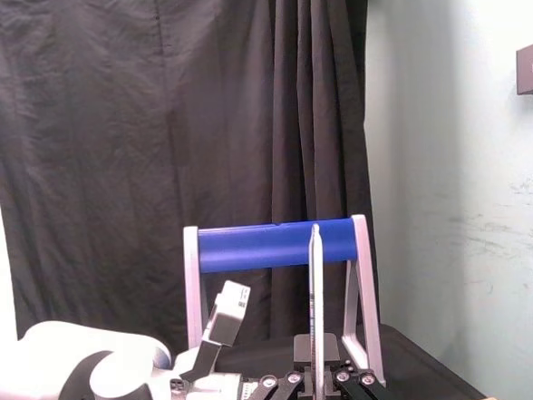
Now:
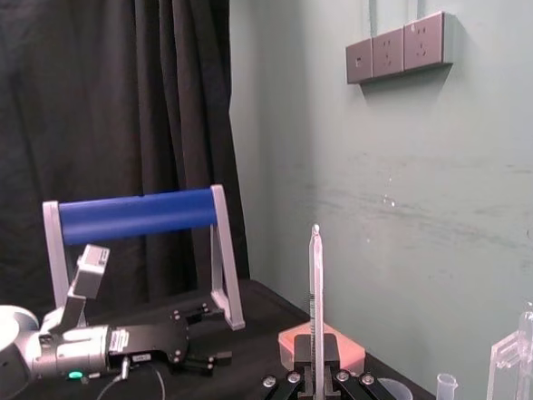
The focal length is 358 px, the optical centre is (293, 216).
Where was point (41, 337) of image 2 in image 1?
[172, 382]
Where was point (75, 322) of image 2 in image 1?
[207, 370]
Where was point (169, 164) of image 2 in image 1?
[299, 192]
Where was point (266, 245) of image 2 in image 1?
[396, 283]
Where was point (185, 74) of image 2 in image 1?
[321, 99]
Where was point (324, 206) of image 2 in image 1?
[475, 243]
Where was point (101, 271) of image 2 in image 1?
[240, 316]
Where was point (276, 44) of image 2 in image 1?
[416, 63]
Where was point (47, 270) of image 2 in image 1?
[182, 291]
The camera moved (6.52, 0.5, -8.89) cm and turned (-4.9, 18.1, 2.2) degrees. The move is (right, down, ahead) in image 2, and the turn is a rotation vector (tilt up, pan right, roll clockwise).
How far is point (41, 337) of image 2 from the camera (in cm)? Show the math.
Match in image 1: (172, 382)
Lens distortion: small
With the camera's turn undone = (172, 382) rotated by (4.9, -18.1, -2.2) degrees = (41, 378)
Parallax in y = 378 - 337 = 41 px
Pixels from centre = 378 - 216 = 162 px
Depth = (focal length * move down - pixels from centre * move ahead) / parallax = (358 * 0.5 - 162 * (-8.89)) / 41 = (179 - (-1440.18)) / 41 = 1619.18 / 41 = 39.5 cm
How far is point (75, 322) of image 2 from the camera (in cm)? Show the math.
Match in image 1: (207, 370)
Lens distortion: small
With the camera's turn undone = (207, 370) rotated by (4.9, -18.1, -2.2) degrees = (85, 358)
Parallax in y = 358 - 322 = 36 px
Pixels from centre = 358 - 216 = 142 px
Depth = (focal length * move down - pixels from centre * move ahead) / parallax = (358 * 0.5 - 142 * (-8.89)) / 36 = (179 - (-1262.38)) / 36 = 1441.38 / 36 = 40.0 cm
